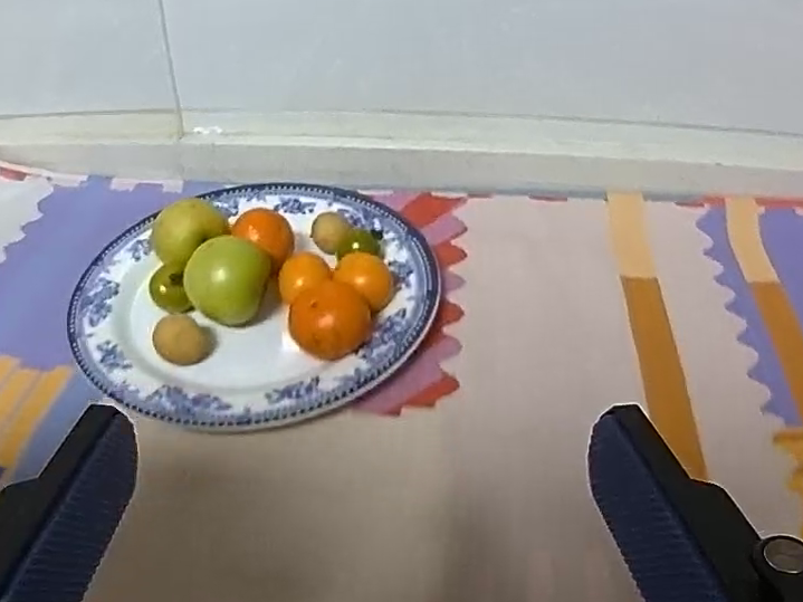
After spinning the image a full circle, would the green apple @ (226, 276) lie right or left of centre? Answer: Left.
I want a half-size crop that includes the green apple. Which half do I discard, left or right? Answer: Right.
